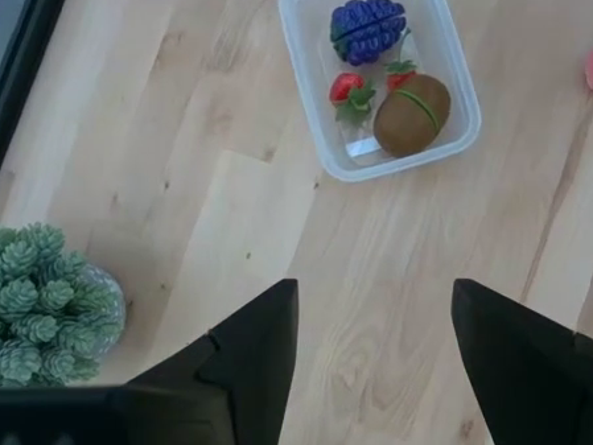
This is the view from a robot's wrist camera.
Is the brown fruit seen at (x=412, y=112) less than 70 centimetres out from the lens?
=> Yep.
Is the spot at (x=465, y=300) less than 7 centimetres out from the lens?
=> Nope.
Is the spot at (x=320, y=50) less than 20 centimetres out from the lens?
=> Nope.
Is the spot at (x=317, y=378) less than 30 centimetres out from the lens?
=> Nope.
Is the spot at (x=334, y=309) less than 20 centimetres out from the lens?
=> Nope.
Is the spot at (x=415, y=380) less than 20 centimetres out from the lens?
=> Nope.
